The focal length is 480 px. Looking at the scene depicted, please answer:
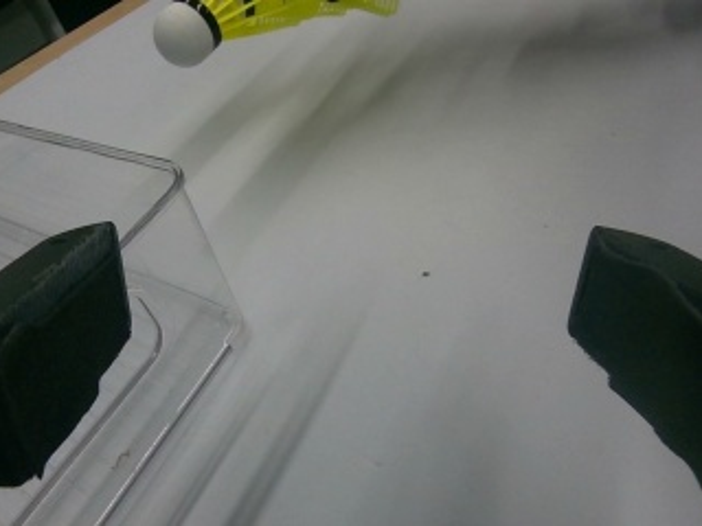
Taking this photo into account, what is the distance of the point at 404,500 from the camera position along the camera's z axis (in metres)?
0.139

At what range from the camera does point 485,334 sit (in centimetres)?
17.4

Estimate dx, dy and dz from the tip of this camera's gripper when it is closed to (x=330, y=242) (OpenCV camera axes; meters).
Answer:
(-0.011, -0.016, 0.102)

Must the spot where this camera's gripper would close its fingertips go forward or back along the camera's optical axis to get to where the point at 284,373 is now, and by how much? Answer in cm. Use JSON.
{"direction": "forward", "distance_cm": 5.9}

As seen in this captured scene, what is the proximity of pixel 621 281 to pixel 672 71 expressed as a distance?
0.858ft

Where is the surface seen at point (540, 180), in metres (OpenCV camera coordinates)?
(0.087, -0.038, 0.226)

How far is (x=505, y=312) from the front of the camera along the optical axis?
0.588ft

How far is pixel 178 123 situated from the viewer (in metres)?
0.304

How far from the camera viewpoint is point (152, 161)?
138 mm

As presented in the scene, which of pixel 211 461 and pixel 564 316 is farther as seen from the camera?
pixel 564 316

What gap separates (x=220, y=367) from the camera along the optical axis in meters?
0.176

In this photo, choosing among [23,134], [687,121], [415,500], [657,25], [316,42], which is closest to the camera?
[415,500]

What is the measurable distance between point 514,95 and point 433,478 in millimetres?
222

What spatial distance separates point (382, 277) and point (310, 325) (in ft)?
0.119

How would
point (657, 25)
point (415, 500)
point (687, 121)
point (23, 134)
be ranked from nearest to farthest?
point (415, 500) < point (23, 134) < point (687, 121) < point (657, 25)

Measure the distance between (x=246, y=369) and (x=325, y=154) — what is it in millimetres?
135

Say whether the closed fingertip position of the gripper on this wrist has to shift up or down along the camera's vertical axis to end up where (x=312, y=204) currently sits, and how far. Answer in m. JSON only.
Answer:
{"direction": "up", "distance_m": 0.035}

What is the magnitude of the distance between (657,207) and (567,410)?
0.107 meters

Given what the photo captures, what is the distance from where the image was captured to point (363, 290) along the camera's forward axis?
0.637 feet

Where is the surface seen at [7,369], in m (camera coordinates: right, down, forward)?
(-0.044, 0.014, 0.057)

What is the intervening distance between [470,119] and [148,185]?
185mm

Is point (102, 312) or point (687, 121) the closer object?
point (102, 312)

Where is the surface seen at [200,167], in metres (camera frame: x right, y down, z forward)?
(-0.087, -0.055, 0.267)

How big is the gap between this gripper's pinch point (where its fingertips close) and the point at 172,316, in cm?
7.0

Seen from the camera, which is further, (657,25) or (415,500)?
(657,25)

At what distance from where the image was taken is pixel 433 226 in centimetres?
21.4

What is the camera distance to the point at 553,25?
0.332 metres
